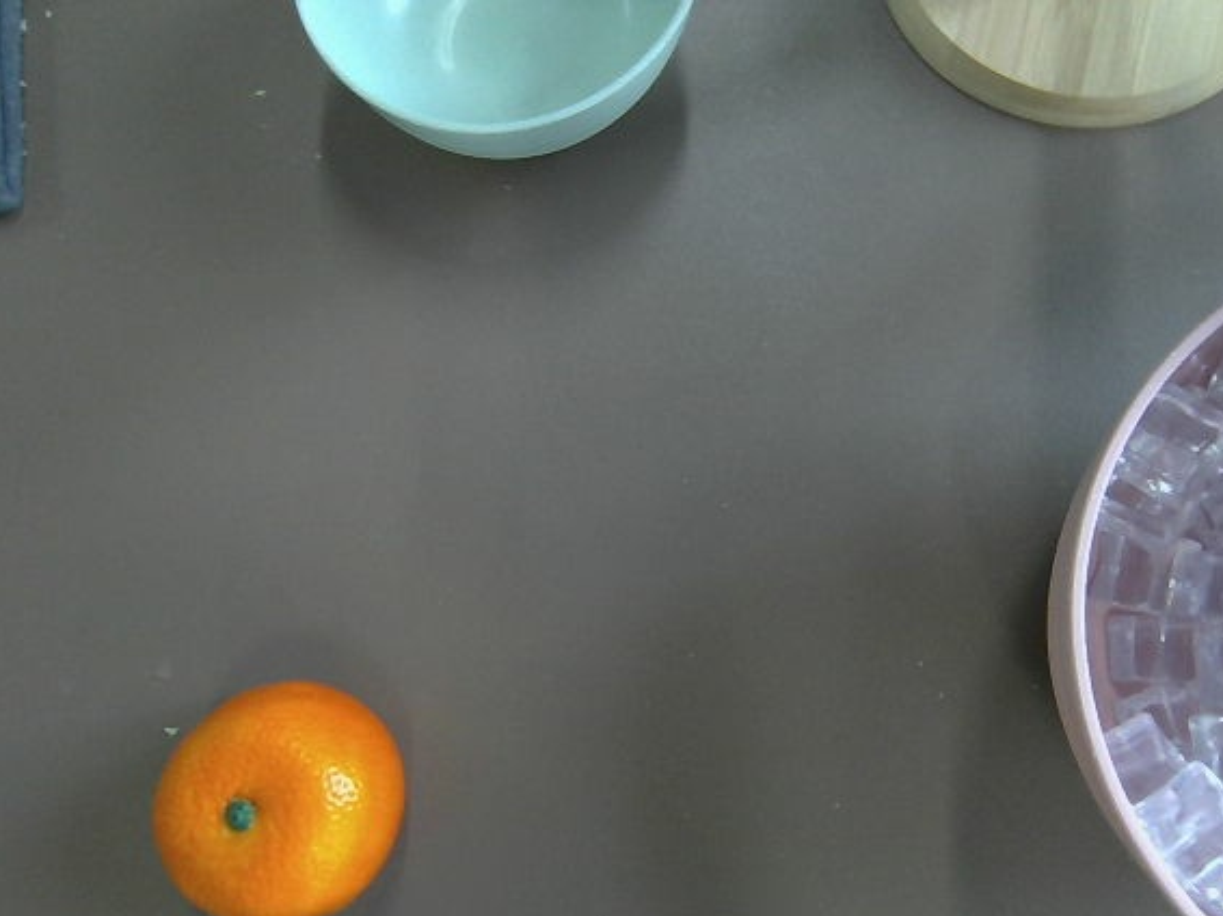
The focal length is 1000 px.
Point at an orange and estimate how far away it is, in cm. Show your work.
Location: (281, 793)
Edges: (154, 804), (402, 804)
Size in the image = 402 - 154 = 248 px
Physical size ≈ 7.2 cm
Depth = focal length * physical size / size in the image = 1000 * 7.2 / 248 = 29.0 cm
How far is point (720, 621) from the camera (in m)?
0.34
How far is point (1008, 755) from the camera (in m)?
0.32
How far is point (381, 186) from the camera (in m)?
0.37
